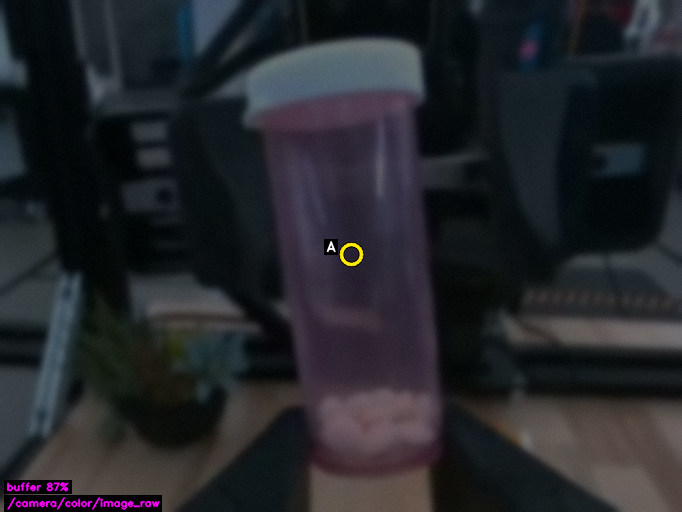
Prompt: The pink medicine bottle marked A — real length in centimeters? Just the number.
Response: 6.4

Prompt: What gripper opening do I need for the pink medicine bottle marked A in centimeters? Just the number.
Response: 2.3

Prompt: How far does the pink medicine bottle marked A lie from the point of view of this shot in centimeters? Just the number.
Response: 9.0

